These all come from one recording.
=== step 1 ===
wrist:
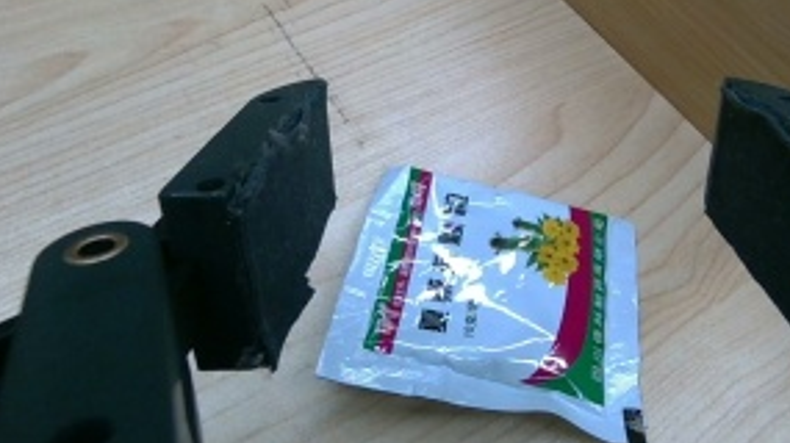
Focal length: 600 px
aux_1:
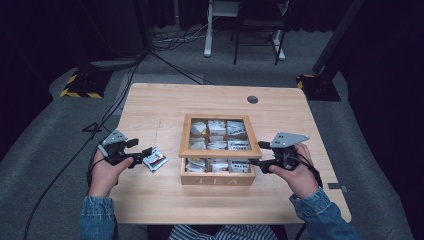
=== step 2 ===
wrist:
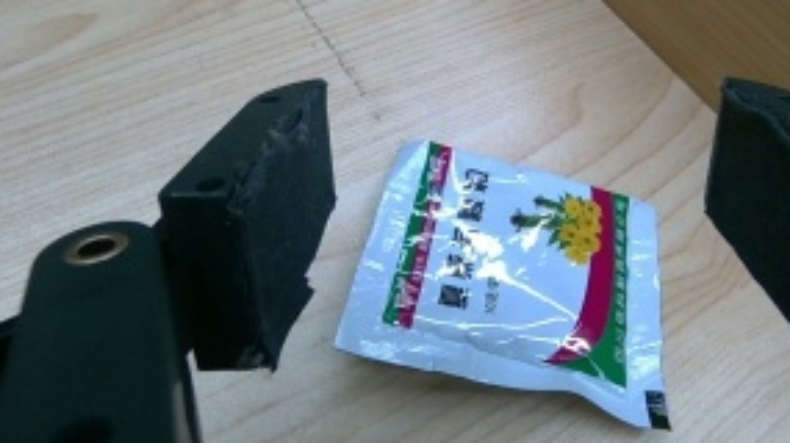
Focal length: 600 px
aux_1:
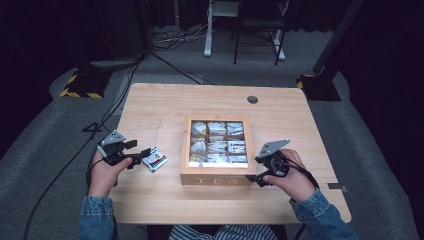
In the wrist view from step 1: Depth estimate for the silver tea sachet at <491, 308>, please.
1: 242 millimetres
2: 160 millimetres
2
